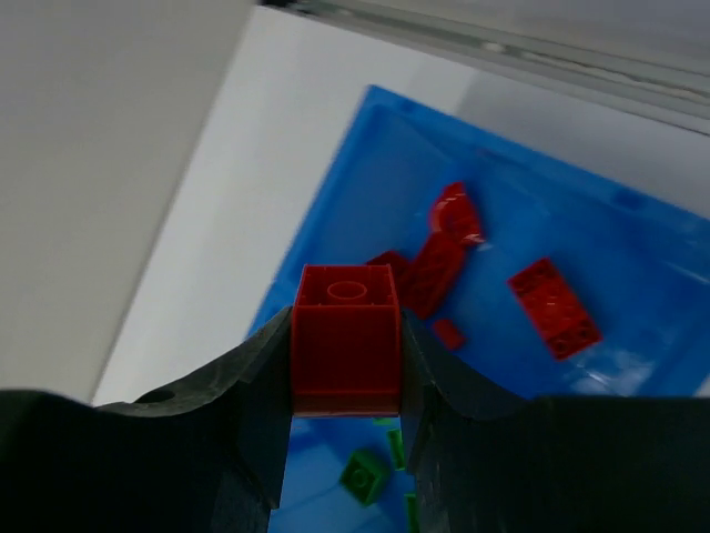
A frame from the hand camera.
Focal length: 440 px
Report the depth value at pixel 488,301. 331 mm
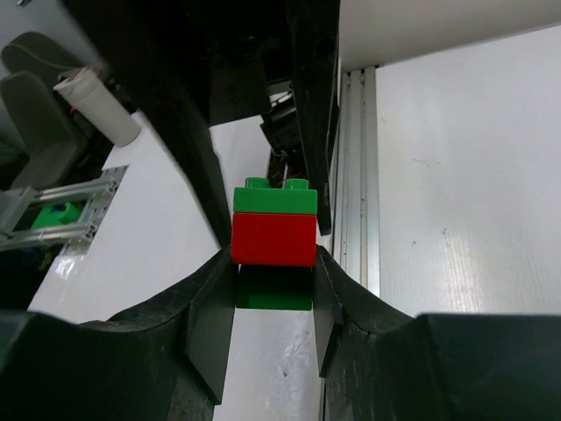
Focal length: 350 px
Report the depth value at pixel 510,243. 408 mm
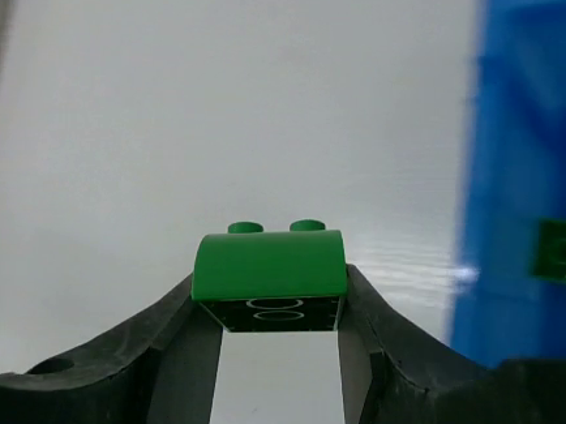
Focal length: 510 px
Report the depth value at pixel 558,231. 251 mm
